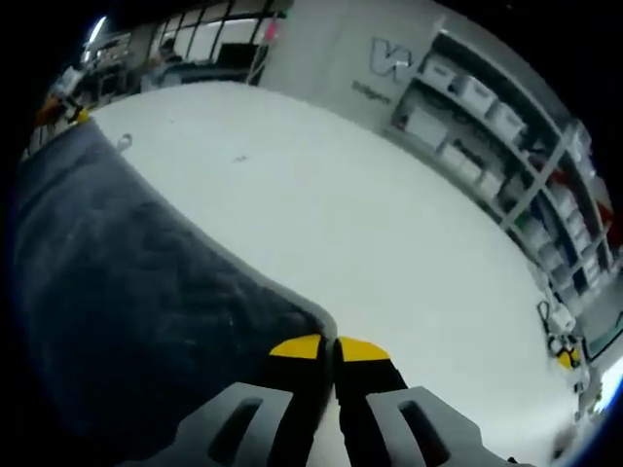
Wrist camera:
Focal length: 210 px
**Between the spot at (247, 244) and the spot at (438, 213), how much farther out is the latter? No need to be exact.**
around 20 centimeters

**I'd like to know the distance between the spot at (265, 201) and the spot at (346, 112). No need to be exact.**
around 236 centimeters

**From where this photo was taken, how far away is the spot at (368, 270)? No need to be exact.**
around 17 centimeters

**The spot at (409, 287) vs the spot at (494, 202), which is nearer the lens?**
the spot at (409, 287)

**which one is more distant the spot at (265, 201) or the spot at (346, 112)**
the spot at (346, 112)

**The spot at (409, 287) and the spot at (247, 244): distance? No need to be exact.**
around 14 centimeters

**Can you estimate how far the spot at (368, 270) is from the spot at (438, 213)? No need to be exact.**
around 26 centimeters

